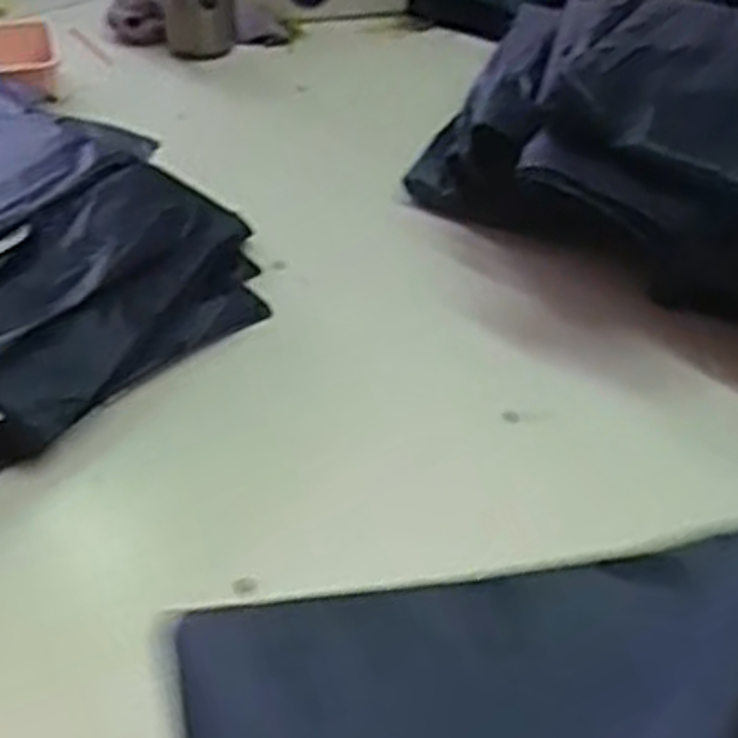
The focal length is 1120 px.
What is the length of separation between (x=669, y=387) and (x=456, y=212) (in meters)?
0.26

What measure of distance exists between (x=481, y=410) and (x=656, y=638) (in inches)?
12.37

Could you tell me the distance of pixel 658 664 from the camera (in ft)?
1.40

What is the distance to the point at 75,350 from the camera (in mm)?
698

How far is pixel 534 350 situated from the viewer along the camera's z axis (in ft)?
2.61

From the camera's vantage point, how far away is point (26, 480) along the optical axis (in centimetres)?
67.6

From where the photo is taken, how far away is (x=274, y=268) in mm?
870

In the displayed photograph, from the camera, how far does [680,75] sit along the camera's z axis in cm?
79.1

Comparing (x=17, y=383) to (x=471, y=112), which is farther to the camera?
(x=471, y=112)

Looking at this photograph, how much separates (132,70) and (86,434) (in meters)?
0.57

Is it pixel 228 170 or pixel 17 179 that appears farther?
pixel 228 170

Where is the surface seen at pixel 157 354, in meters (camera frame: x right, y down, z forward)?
(-0.144, -0.010, 0.754)

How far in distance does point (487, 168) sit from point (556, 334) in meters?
0.18

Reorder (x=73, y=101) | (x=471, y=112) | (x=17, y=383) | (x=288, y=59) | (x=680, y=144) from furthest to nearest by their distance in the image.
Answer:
(x=288, y=59) → (x=73, y=101) → (x=471, y=112) → (x=680, y=144) → (x=17, y=383)

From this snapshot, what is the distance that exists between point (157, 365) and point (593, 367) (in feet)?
0.98

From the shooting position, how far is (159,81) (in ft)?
3.73

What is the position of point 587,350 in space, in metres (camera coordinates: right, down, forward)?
(0.153, -0.013, 0.798)

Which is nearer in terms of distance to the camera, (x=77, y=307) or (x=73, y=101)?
(x=77, y=307)

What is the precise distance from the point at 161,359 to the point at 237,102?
1.488 feet

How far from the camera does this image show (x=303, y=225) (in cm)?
92.5

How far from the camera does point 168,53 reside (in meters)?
1.17

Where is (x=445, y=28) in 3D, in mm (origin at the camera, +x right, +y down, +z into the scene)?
(89, -395, 1291)

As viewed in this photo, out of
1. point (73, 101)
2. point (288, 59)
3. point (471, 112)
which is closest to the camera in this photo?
point (471, 112)
